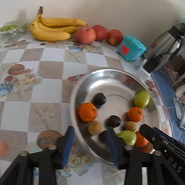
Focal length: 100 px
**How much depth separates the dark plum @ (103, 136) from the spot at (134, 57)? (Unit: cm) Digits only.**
17.4

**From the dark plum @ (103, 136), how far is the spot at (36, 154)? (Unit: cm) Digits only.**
13.4

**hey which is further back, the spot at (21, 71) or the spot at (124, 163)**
spot at (21, 71)

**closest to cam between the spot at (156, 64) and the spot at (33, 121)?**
spot at (33, 121)

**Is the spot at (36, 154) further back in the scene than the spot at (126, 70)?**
No.

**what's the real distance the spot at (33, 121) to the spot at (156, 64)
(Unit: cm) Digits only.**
38.8

